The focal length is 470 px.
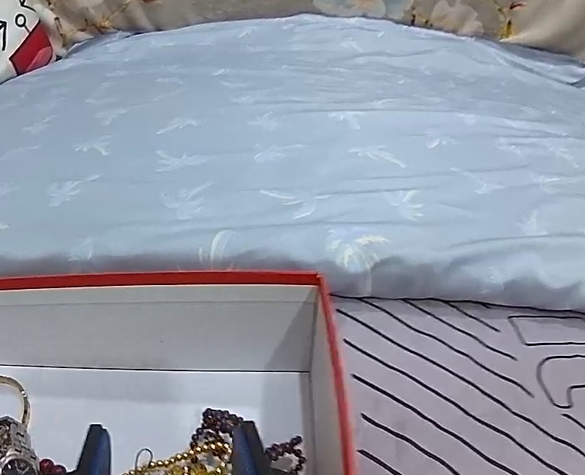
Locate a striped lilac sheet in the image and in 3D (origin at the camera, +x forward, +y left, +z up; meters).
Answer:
(513, 421), at (0.223, -0.124, -0.089)

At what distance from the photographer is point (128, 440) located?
20.5cm

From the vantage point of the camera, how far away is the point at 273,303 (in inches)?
8.87

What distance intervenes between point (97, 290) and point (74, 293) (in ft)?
0.040

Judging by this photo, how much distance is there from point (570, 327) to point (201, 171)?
0.304 m

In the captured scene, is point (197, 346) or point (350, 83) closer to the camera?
point (197, 346)

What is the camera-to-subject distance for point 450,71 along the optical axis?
0.745 meters

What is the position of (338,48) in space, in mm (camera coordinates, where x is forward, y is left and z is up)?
(823, -99, 344)

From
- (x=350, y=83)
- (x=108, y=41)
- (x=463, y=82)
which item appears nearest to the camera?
(x=350, y=83)

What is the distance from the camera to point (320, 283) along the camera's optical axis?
216mm

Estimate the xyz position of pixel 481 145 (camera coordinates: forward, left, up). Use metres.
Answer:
(0.474, -0.204, 0.102)

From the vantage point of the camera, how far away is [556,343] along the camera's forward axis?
27.5 cm

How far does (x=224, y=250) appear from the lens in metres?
0.286

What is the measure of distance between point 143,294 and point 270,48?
688 millimetres

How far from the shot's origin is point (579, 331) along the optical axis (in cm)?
28.8

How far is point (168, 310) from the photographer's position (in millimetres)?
225

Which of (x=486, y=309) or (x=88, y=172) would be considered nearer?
(x=486, y=309)

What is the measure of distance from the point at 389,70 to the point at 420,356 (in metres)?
0.571
